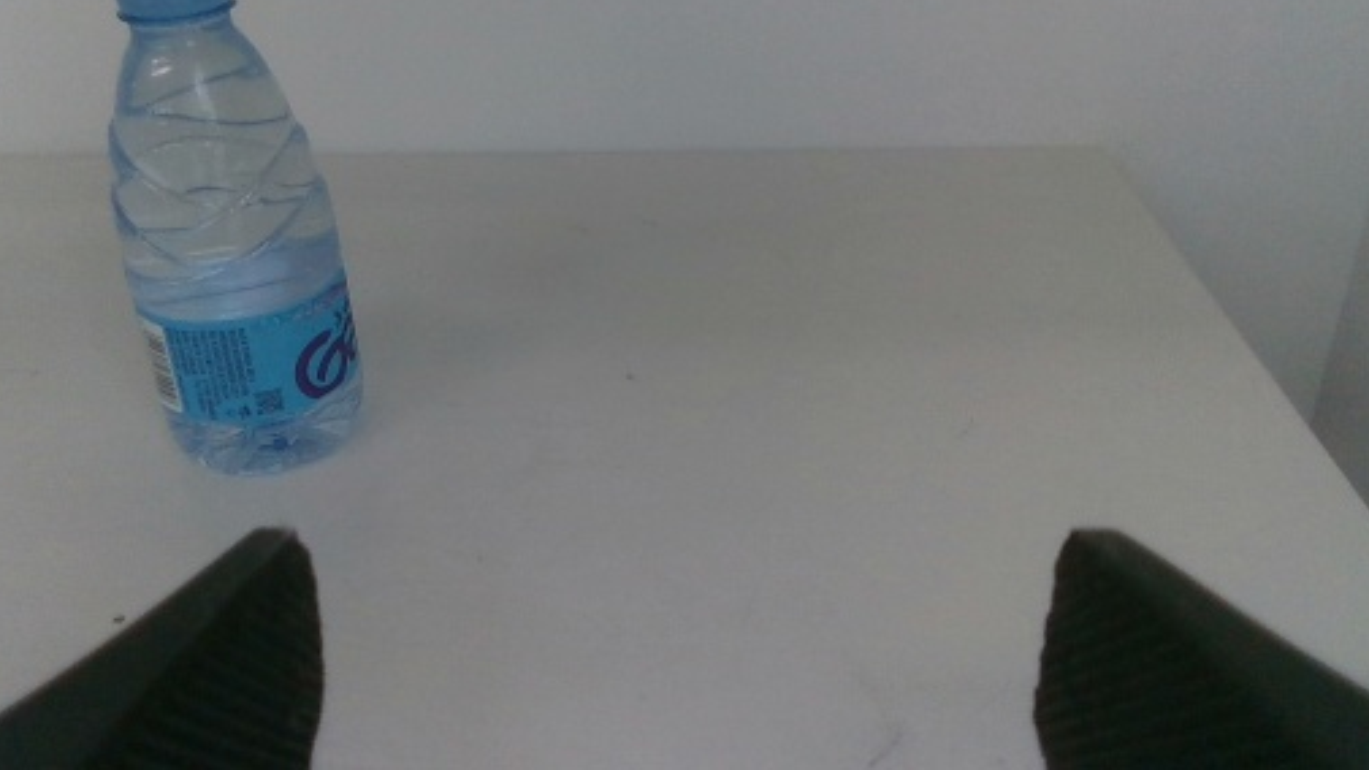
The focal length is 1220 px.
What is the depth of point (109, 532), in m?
0.382
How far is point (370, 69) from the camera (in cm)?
64.0
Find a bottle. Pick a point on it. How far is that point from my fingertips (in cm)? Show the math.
Where the fingertips would meet: pixel (688, 607), depth ≈ 11.9 cm
Bottle: pixel (226, 226), depth ≈ 36.4 cm
Forward = object depth − fingertip depth = 36.4 − 11.9 = 24.5 cm
Right of the fingertips ≈ -12.3 cm
Down from the fingertips ≈ -4.8 cm
Total distance = √(forward² + right² + down²) = √(24.5² + (-12.3)² + (-4.8)²) = 27.8 cm
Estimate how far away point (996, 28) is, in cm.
61.2
